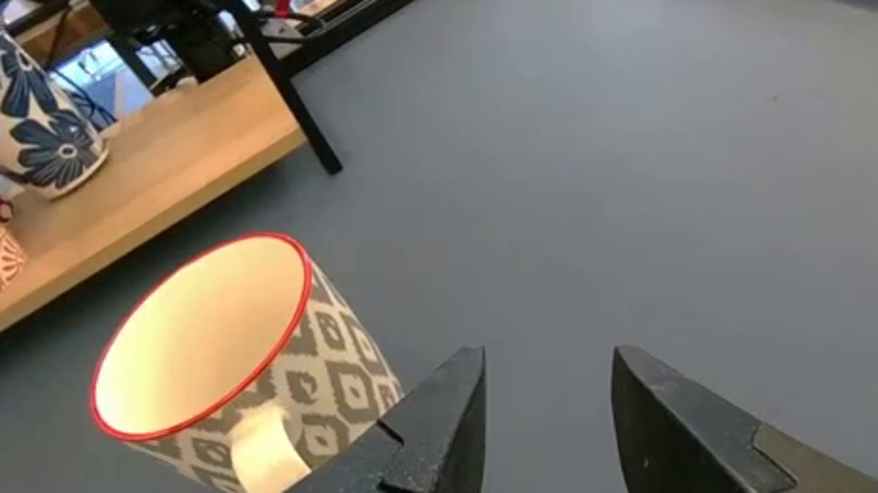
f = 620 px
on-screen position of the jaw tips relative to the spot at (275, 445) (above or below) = above
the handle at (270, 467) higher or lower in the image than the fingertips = lower
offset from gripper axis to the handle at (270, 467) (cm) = 7.9 to the left and 5.6 down
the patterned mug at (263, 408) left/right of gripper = left
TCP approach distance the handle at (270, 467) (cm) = 5.0
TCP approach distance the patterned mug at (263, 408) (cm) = 6.0
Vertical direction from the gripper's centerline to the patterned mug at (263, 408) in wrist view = down
